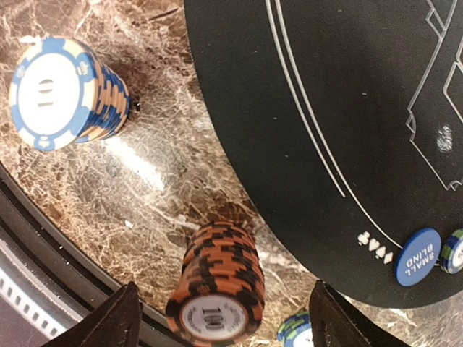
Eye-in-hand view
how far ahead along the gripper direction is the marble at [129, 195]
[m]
0.052 metres

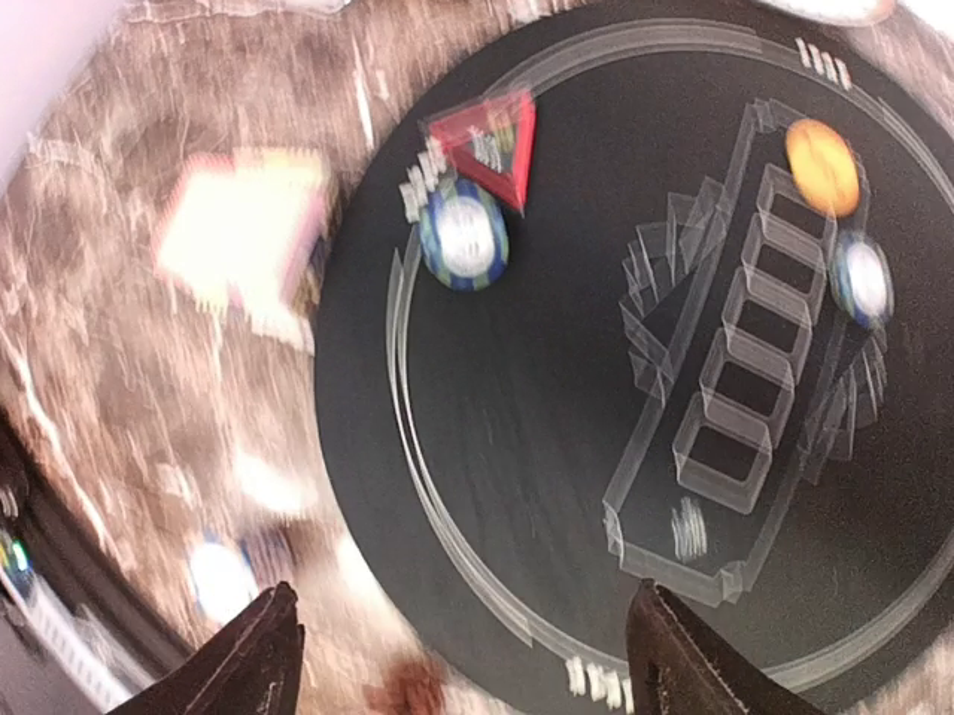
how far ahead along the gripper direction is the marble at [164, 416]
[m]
0.171 metres

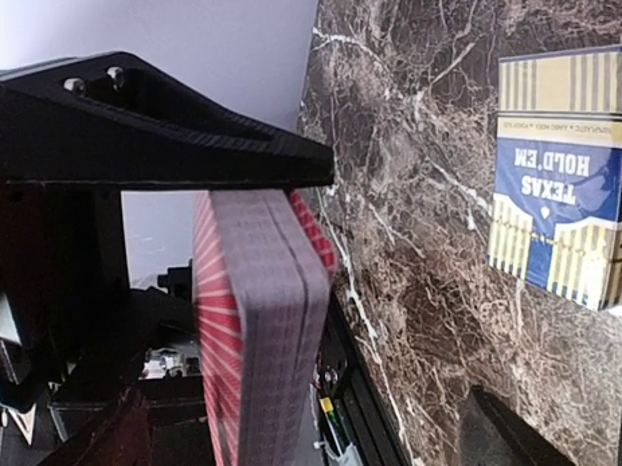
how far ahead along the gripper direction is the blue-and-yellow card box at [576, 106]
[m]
0.077 metres

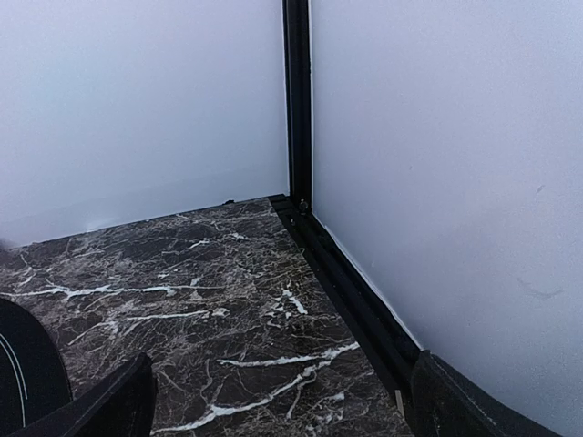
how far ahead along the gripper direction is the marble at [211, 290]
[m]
0.187 metres

